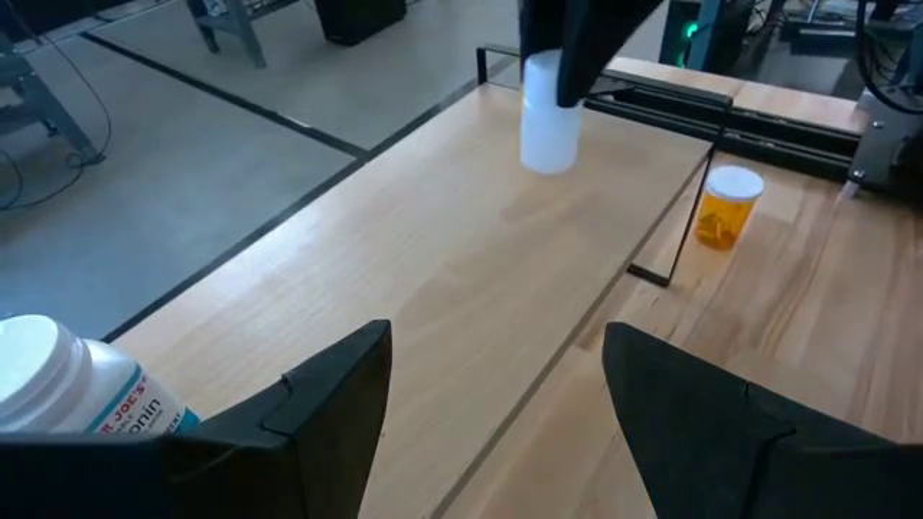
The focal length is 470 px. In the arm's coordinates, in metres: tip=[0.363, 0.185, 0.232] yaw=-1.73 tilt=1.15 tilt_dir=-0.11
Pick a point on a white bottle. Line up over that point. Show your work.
White bottle: pixel (75, 387)
Spot straight below the gripper: (519, 497)
Offset right in the picture ≈ -0.133 m
Offset up in the picture ≈ 0.011 m
Picture right, in the arm's axes = (cos(yaw), sin(yaw)) = (cos(-1.73), sin(-1.73)) = (-0.159, -0.987)
Picture up, in the arm's axes = (-sin(yaw), cos(yaw)) = (0.987, -0.159)
Move = offset right × picture right + offset up × picture up = -0.133 × (-0.159, -0.987) + 0.011 × (0.987, -0.159) = (0.032, 0.130) m
Target = tip + move = (0.363, 0.185) + (0.032, 0.130) = (0.395, 0.315) m
Length of the move = √(0.032² + 0.130²) = 0.134 m
Lined up before moving (within 0.02 m)? 0.134 ≥ 0.02, so no
